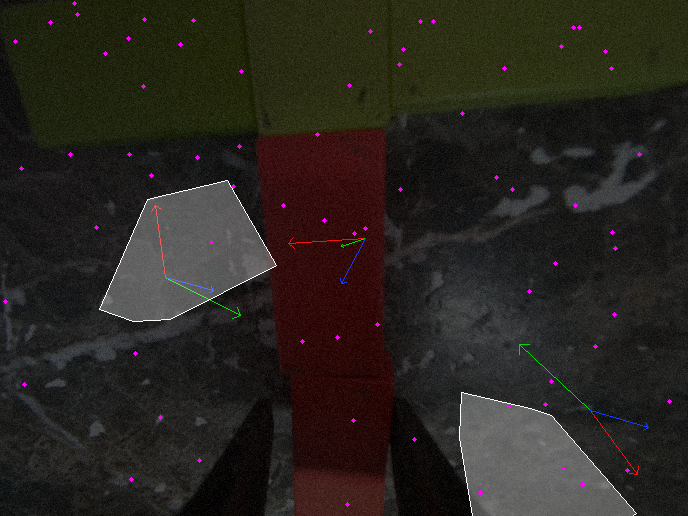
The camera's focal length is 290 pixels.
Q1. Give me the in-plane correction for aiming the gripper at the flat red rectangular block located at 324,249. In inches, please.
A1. left 0.1in / up 2.2in

